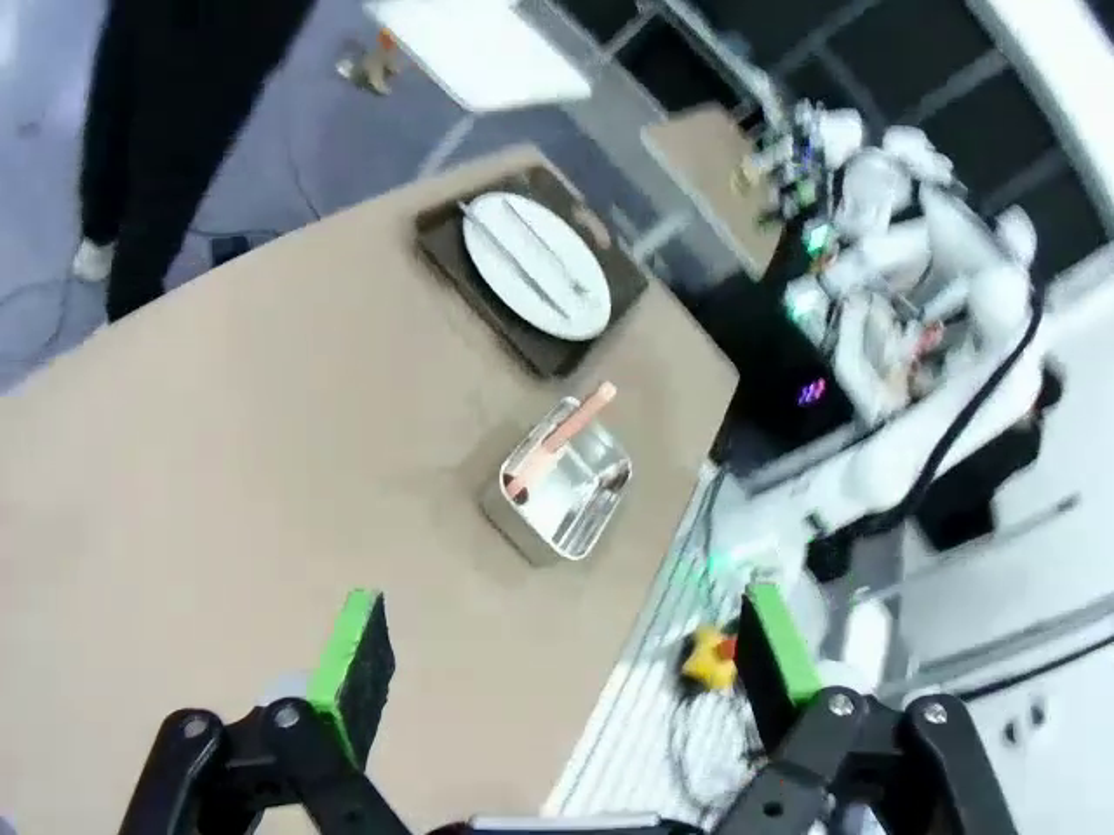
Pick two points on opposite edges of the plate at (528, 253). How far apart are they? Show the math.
True span ≈ 26.3 cm
Edges: (473, 200), (603, 330)
Span in pixels = √((603 - 473)² + (330 - 200)²) = 184 px
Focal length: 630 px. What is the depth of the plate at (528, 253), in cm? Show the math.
Depth = focal length × true span / span in pixels = 630 × 26.3 / 184 = 90.0 cm
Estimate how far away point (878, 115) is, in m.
3.442
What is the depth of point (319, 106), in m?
1.996
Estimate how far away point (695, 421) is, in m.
0.984
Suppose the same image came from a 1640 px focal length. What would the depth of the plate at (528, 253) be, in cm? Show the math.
Depth = focal length × true span / span in pixels = 1640 × 26.3 / 184 = 234.4 cm
